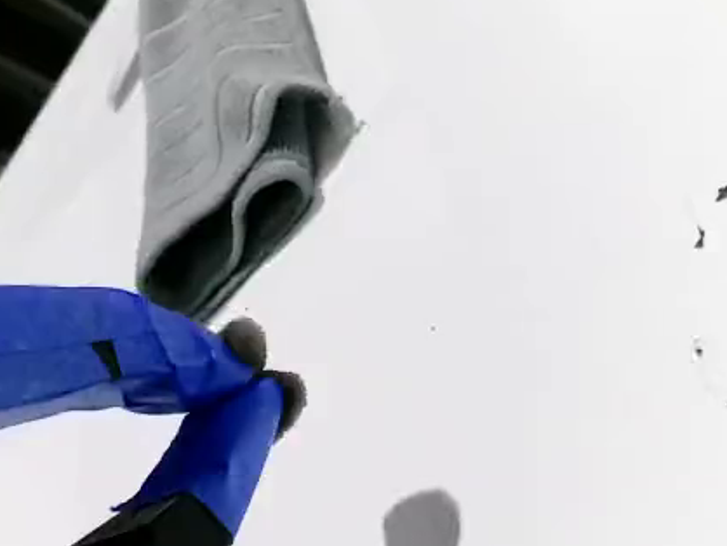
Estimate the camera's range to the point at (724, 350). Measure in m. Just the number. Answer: 0.133
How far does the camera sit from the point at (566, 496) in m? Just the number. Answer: 0.143
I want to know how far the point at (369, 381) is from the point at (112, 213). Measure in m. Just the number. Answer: 0.272
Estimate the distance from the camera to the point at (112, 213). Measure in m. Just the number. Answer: 0.426
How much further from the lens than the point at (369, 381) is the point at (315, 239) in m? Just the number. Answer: 0.051
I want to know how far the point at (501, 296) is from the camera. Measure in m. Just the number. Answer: 0.177
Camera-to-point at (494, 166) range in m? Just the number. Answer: 0.200
